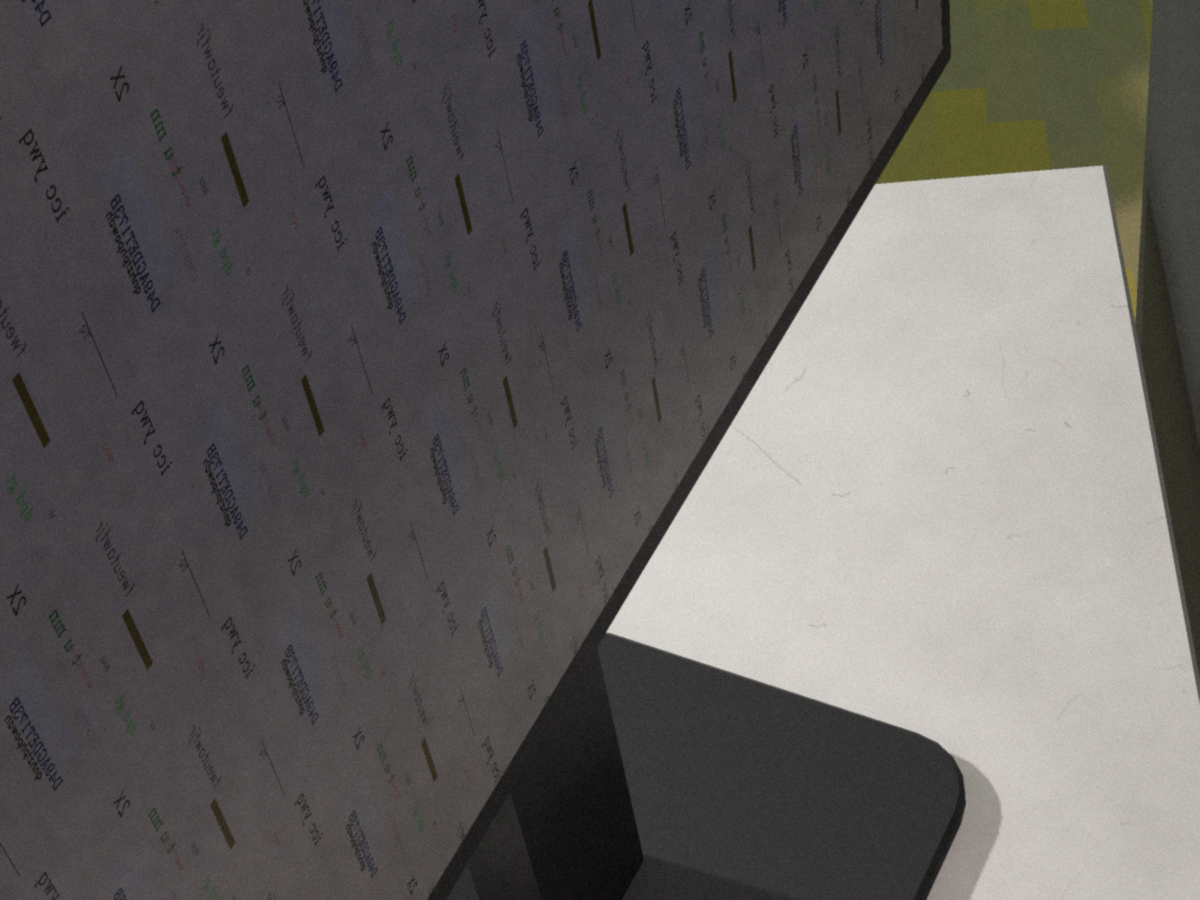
Query: depth check: pixel column 474, row 465 vs pixel column 162, row 318, which is farther
Result: Pixel column 474, row 465
Query: What's the depth to pixel column 592, row 382? Roughly is fine.
Result: About 61 cm
Query: From the viewpoint of this shot, is pixel column 799, row 870 under 50 cm away?
Result: No
Query: Estimate the distance from the camera to pixel column 815, row 302. Roughly is fine.
Result: About 95 cm
Query: Let me check the distance from pixel column 592, row 382 to pixel column 474, row 465. Roughly is fine.
Result: About 6 cm
Query: Which has more distance from the camera: pixel column 331, row 300 or pixel column 872, row 265?
Result: Pixel column 872, row 265
Query: What is the true 3D distance from pixel column 162, row 318 to pixel column 331, row 300? Roughly is fine.
Result: About 6 cm
